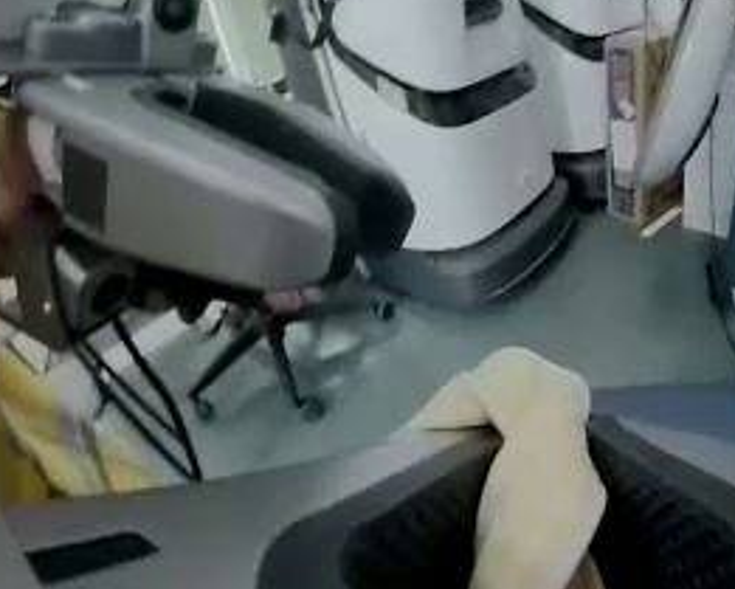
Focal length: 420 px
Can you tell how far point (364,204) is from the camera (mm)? 126
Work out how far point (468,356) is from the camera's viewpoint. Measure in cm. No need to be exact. 124
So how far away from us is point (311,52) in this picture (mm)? 1066
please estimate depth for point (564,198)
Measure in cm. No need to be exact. 132
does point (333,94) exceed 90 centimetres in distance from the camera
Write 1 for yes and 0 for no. 1
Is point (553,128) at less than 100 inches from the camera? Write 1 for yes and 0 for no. 1
